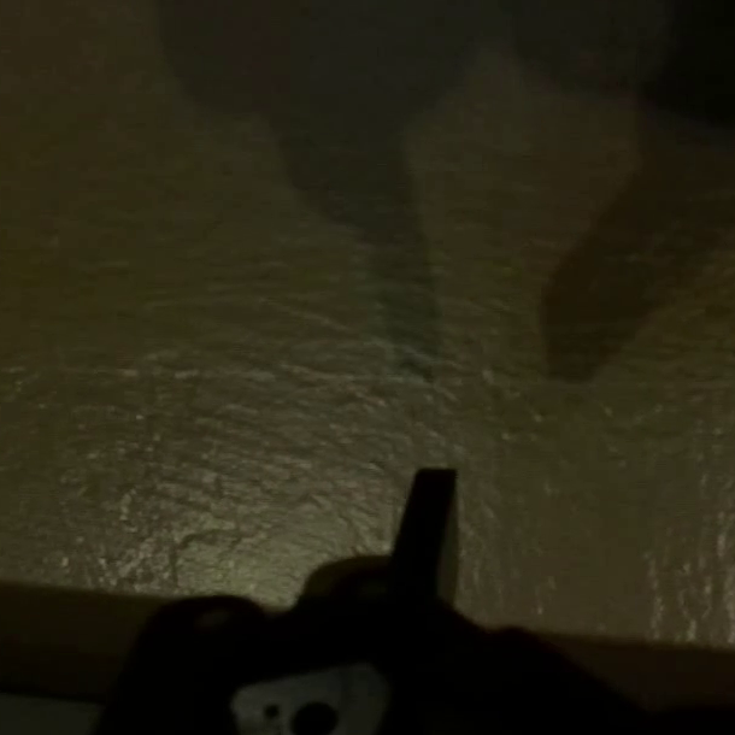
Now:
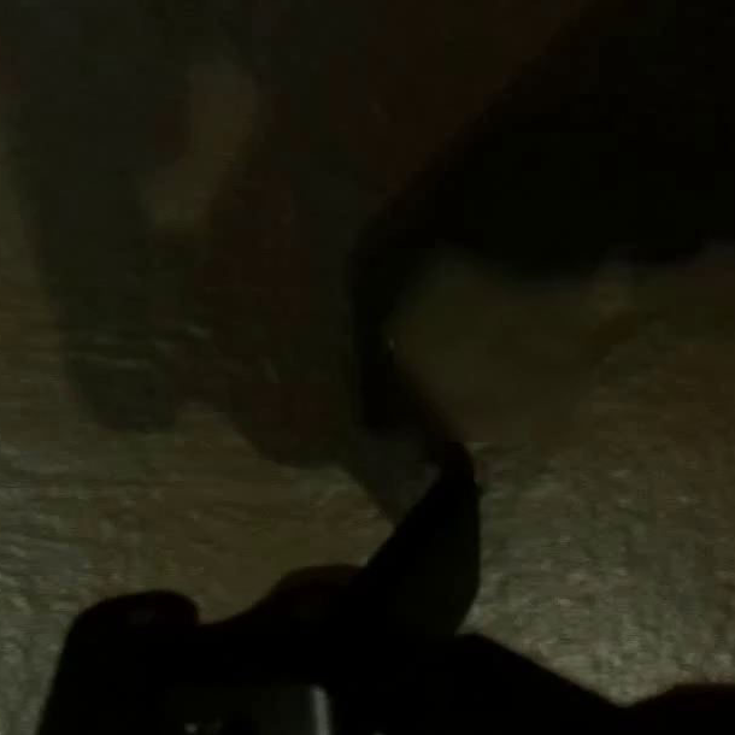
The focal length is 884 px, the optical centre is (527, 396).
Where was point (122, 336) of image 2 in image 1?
out of view
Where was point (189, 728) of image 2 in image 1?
on the gripper
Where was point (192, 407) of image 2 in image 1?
out of view
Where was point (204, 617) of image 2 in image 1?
on the gripper
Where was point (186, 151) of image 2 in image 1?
out of view
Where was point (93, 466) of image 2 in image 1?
out of view
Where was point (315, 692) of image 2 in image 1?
on the gripper
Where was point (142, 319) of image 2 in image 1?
out of view
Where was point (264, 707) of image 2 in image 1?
on the gripper
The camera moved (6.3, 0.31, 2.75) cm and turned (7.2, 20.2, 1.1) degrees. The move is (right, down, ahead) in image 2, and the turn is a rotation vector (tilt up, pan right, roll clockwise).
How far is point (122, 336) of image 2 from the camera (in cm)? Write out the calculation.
Same point in image 1: out of view, so can't triangulate
Depth by eye ~ 12.6 cm
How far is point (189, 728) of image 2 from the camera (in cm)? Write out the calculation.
Same point in image 1: it moves with the camera, so can't triangulate
Depth by eye ~ 8.9 cm
